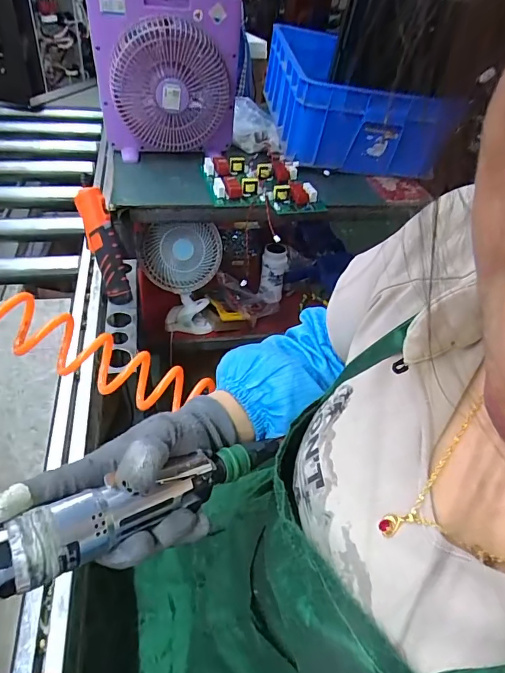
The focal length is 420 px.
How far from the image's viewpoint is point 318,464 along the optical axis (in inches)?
11.02

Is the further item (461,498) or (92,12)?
(92,12)

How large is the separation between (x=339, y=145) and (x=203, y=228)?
1.283 ft

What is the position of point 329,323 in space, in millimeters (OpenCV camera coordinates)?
(74, -12, 402)

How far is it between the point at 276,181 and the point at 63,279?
1.736ft

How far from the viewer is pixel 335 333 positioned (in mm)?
400

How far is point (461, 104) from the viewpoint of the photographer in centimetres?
100.3

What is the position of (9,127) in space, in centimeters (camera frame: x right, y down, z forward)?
(-67.6, -58.1, 117.8)

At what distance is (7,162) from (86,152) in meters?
0.21

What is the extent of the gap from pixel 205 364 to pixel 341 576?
101.1 cm

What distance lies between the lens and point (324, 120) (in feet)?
3.23

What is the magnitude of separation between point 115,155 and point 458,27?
83.4cm

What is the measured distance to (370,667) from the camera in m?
0.21

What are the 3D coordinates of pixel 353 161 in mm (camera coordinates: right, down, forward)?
(255, -444, 1071)

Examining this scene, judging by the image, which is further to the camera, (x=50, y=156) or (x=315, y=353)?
(x=50, y=156)

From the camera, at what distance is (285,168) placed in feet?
3.34

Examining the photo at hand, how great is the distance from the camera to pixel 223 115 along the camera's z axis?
1.01 meters

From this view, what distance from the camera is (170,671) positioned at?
0.47m

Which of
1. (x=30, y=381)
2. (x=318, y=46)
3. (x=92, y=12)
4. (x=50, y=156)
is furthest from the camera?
(x=318, y=46)

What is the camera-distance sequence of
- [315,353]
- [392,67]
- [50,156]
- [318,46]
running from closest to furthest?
[315,353] < [392,67] < [50,156] < [318,46]

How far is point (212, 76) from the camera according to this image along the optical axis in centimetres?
95.6

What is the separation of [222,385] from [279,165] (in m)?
0.79

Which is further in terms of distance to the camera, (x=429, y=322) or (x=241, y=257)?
(x=241, y=257)
